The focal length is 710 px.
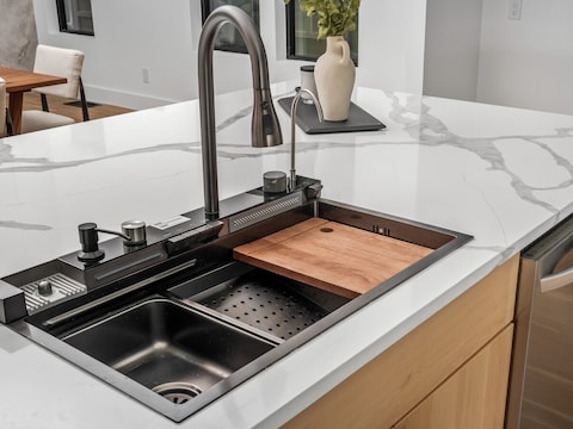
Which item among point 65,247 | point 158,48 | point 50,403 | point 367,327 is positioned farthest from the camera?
point 158,48

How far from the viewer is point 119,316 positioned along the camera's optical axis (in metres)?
1.13

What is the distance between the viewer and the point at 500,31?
3.79 m

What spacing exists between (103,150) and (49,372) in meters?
1.05

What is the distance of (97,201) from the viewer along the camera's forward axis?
4.87 ft

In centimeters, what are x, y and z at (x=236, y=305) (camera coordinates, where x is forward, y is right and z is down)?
(127, -9, 16)

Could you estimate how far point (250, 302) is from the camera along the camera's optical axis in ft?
4.22

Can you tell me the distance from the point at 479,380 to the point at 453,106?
47.8 inches

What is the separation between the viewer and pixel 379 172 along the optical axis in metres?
1.64

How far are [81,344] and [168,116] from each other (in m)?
1.24

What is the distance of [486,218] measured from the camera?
1.35m

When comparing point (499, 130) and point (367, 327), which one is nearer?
point (367, 327)

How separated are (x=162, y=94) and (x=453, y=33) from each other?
9.85 feet

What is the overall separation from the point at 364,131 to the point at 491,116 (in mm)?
457

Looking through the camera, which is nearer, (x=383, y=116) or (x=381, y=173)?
(x=381, y=173)

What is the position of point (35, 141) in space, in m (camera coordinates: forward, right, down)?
(1.94, -0.67, -0.20)

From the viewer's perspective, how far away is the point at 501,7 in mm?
3753

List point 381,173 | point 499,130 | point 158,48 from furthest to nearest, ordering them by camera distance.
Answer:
point 158,48, point 499,130, point 381,173

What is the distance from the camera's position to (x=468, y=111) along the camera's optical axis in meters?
2.23

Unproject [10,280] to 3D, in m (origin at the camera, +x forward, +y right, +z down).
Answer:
(1.09, -0.42, 0.10)

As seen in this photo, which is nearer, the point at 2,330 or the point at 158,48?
the point at 2,330

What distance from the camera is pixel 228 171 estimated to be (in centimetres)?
171

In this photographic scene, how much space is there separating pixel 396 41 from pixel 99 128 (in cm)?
218
